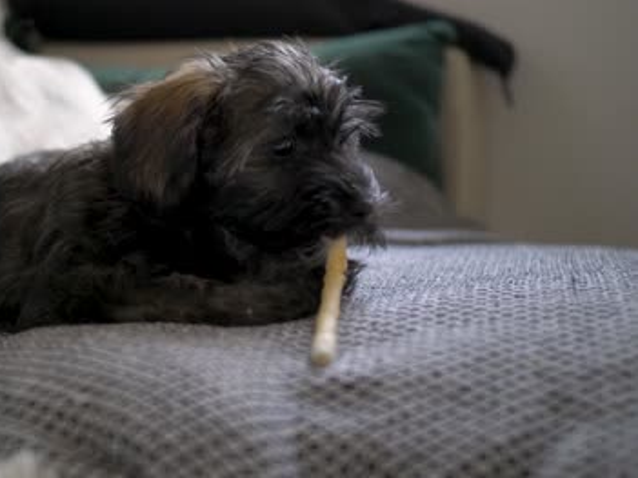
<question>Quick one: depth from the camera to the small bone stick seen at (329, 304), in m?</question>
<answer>0.877 m.</answer>
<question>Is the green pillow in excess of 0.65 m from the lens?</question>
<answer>Yes.</answer>
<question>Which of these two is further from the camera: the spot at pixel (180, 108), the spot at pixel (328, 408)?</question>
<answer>The spot at pixel (180, 108).</answer>
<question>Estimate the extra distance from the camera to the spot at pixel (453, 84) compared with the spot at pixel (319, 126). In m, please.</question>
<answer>0.486 m.</answer>
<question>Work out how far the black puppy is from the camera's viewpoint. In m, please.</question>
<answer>0.933 m.</answer>
